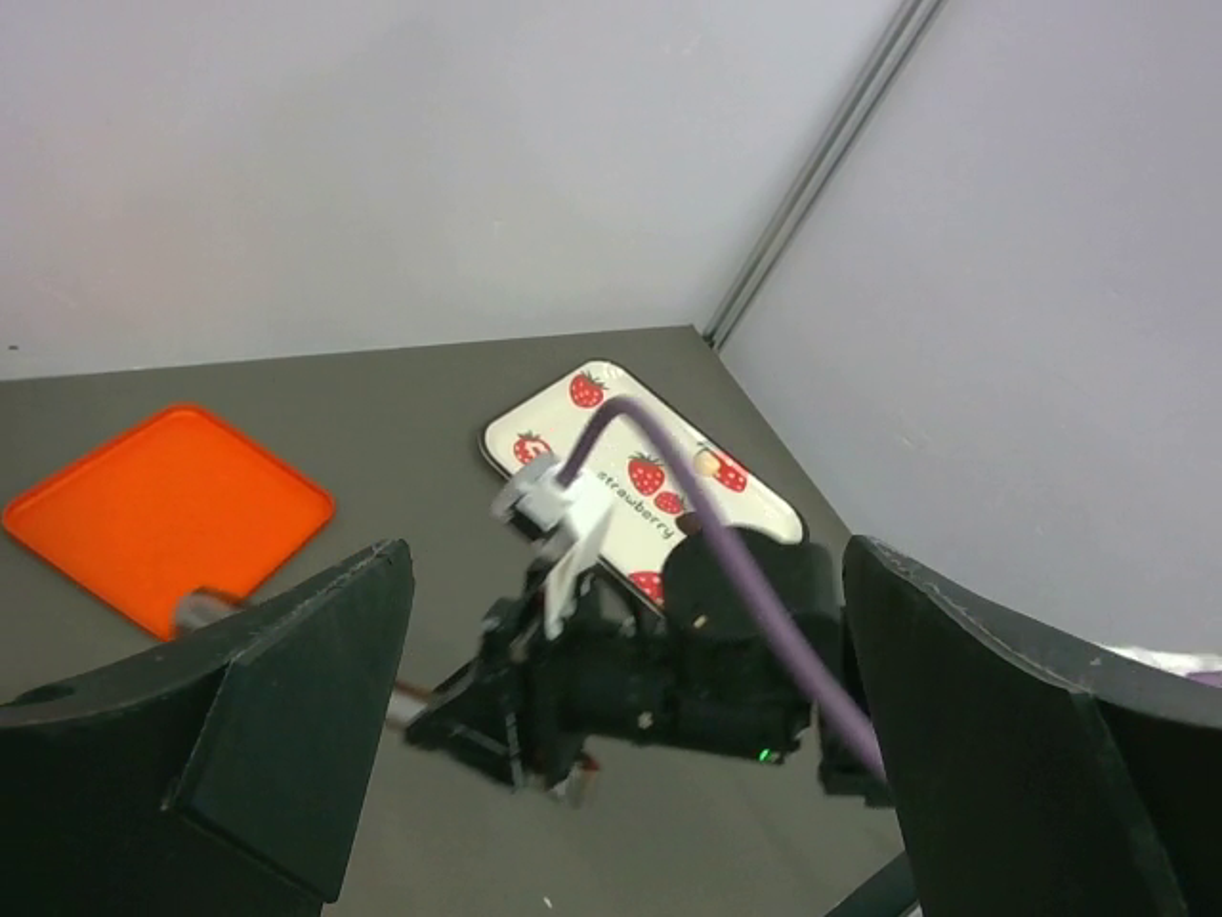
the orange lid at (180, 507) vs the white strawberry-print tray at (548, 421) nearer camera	orange lid
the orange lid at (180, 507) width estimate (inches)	7.3
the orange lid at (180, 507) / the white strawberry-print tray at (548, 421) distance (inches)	15.3
